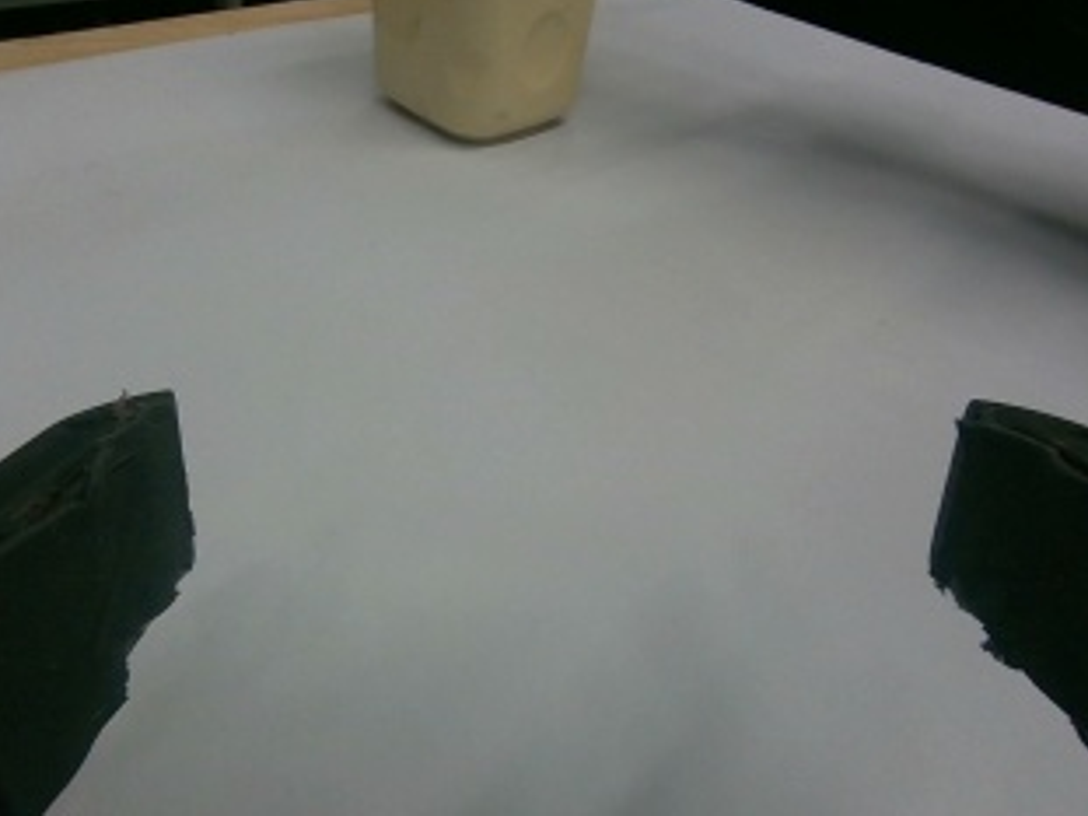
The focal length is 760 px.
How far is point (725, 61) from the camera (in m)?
0.490
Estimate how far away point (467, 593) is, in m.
0.178
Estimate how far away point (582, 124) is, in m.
0.389
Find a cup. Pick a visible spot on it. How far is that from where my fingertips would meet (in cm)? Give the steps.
Where the fingertips would meet: at (554, 446), depth ~ 11.4 cm
Cup: at (484, 54), depth ~ 32.3 cm
Ahead = object depth - fingertip depth = 32.3 - 11.4 = 20.9 cm
Right of the fingertips ~ -1.2 cm
Down from the fingertips ~ -15.3 cm
Total distance = sqrt(ahead**2 + right**2 + down**2) = sqrt(20.9**2 + (-1.2)**2 + (-15.3)**2) = 25.9 cm
